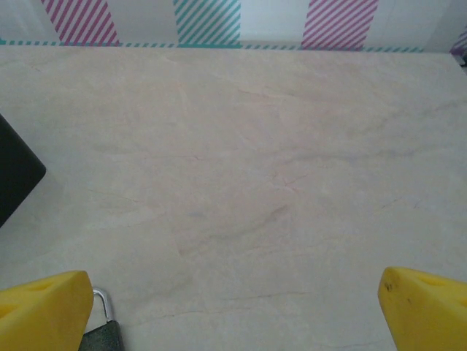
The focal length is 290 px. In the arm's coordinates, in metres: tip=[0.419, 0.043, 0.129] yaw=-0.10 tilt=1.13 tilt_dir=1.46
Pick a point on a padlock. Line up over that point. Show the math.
Padlock: at (103, 333)
Going straight down, the gripper lands at: (231, 342)
Offset right in the picture ~ -0.081 m
Offset up in the picture ~ 0.003 m
Picture right, in the arm's axes = (cos(yaw), sin(yaw)) = (cos(-0.10), sin(-0.10)) = (0.995, -0.100)
Picture up, in the arm's axes = (-sin(yaw), cos(yaw)) = (0.100, 0.995)
Move = offset right * picture right + offset up * picture up = -0.081 * (0.995, -0.100) + 0.003 * (0.100, 0.995) = (-0.080, 0.011) m
Target = tip + move = (0.419, 0.043) + (-0.080, 0.011) = (0.339, 0.054) m
Distance to move = sqrt((-0.080)**2 + 0.011**2) = 0.081 m
Already lined up (within 0.02 m)? 0.081 >= 0.02, so no
